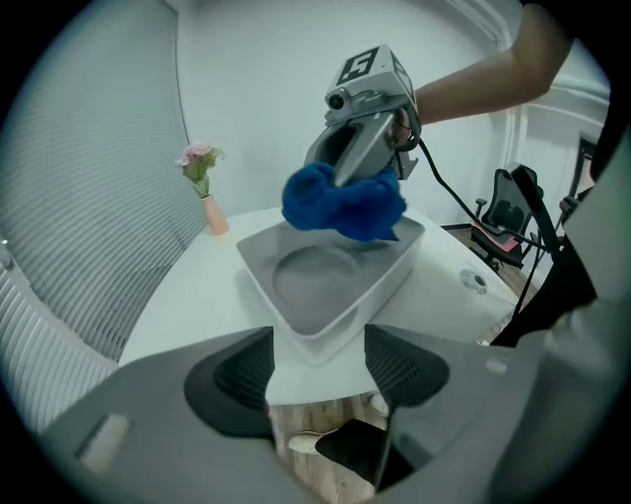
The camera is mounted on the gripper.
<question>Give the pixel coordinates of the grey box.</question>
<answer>x=318, y=283</answer>
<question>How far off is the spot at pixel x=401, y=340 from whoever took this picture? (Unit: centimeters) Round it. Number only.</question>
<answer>6</answer>
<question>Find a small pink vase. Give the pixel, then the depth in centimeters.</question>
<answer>x=215, y=217, 41 cm</answer>
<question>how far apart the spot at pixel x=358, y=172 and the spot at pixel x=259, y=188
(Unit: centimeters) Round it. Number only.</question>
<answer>103</answer>
